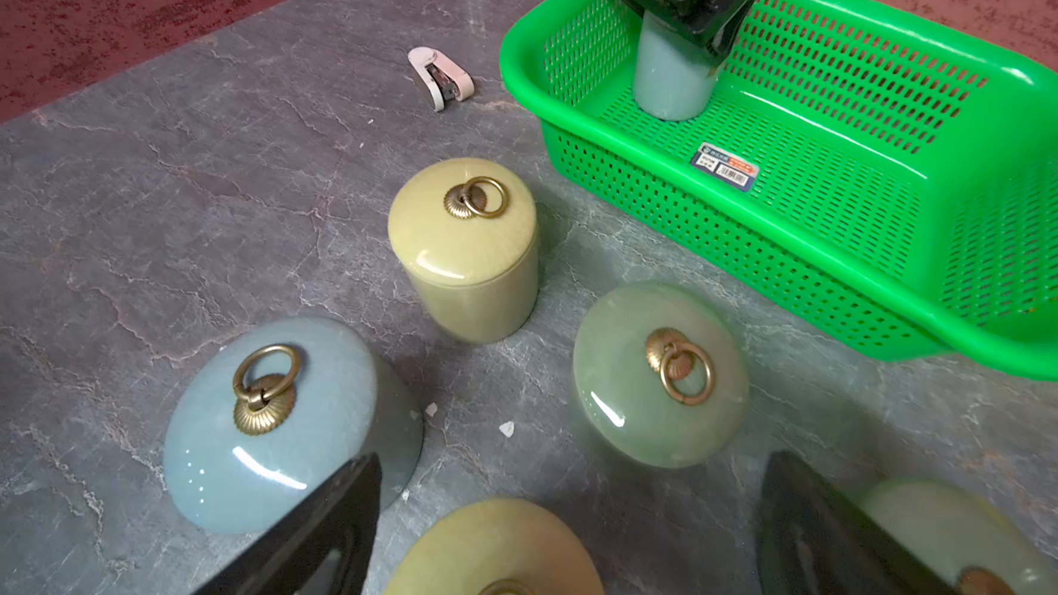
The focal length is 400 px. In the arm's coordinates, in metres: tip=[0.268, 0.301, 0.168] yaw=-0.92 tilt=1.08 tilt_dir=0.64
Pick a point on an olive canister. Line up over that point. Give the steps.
Olive canister: at (463, 210)
Where the gripper would land: (563, 522)
Offset right in the picture ~ -0.054 m
Offset up in the picture ~ 0.121 m
Picture right, in the arm's axes = (cos(yaw), sin(yaw)) = (cos(-0.92), sin(-0.92)) = (0.606, -0.796)
Picture up, in the arm's axes = (-sin(yaw), cos(yaw)) = (0.796, 0.606)
Move = offset right * picture right + offset up * picture up = -0.054 * (0.606, -0.796) + 0.121 * (0.796, 0.606) = (0.064, 0.116) m
Goal = tip + move = (0.268, 0.301) + (0.064, 0.116) = (0.332, 0.417) m
Distance to move = sqrt(0.064**2 + 0.116**2) = 0.132 m
Lined up before the move (within 0.02 m)? 0.132 >= 0.02, so no
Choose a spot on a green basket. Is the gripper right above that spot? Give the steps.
Green basket: at (928, 221)
Where the gripper would land: (563, 522)
Offset right in the picture ~ 0.305 m
Offset up in the picture ~ 0.201 m
Picture right, in the arm's axes = (cos(yaw), sin(yaw)) = (cos(-0.92), sin(-0.92)) = (0.606, -0.796)
Picture up, in the arm's axes = (-sin(yaw), cos(yaw)) = (0.796, 0.606)
Move = offset right * picture right + offset up * picture up = 0.305 * (0.606, -0.796) + 0.201 * (0.796, 0.606) = (0.345, -0.121) m
Goal = tip + move = (0.268, 0.301) + (0.345, -0.121) = (0.613, 0.180) m
Distance to move = sqrt(0.345**2 + (-0.121)**2) = 0.366 m
Lined up (within 0.02 m)? 0.366 >= 0.02, so no
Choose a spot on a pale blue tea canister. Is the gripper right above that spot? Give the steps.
Pale blue tea canister: at (296, 400)
Where the gripper would land: (563, 522)
Offset right in the picture ~ -0.107 m
Offset up in the picture ~ 0.033 m
Picture right, in the arm's axes = (cos(yaw), sin(yaw)) = (cos(-0.92), sin(-0.92)) = (0.606, -0.796)
Picture up, in the arm's axes = (-sin(yaw), cos(yaw)) = (0.796, 0.606)
Move = offset right * picture right + offset up * picture up = -0.107 * (0.606, -0.796) + 0.033 * (0.796, 0.606) = (-0.039, 0.105) m
Goal = tip + move = (0.268, 0.301) + (-0.039, 0.105) = (0.229, 0.406) m
Distance to move = sqrt((-0.039)**2 + 0.105**2) = 0.112 m
Lined up (within 0.02 m)? 0.112 >= 0.02, so no
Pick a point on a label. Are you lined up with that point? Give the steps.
Label: at (713, 159)
Where the gripper would land: (563, 522)
Offset right in the picture ~ 0.135 m
Offset up in the picture ~ 0.261 m
Picture right, in the arm's axes = (cos(yaw), sin(yaw)) = (cos(-0.92), sin(-0.92)) = (0.606, -0.796)
Picture up, in the arm's axes = (-sin(yaw), cos(yaw)) = (0.796, 0.606)
Move = offset right * picture right + offset up * picture up = 0.135 * (0.606, -0.796) + 0.261 * (0.796, 0.606) = (0.290, 0.051) m
Goal = tip + move = (0.268, 0.301) + (0.290, 0.051) = (0.558, 0.352) m
Distance to move = sqrt(0.290**2 + 0.051**2) = 0.294 m
Lined up (within 0.02 m)? 0.294 >= 0.02, so no
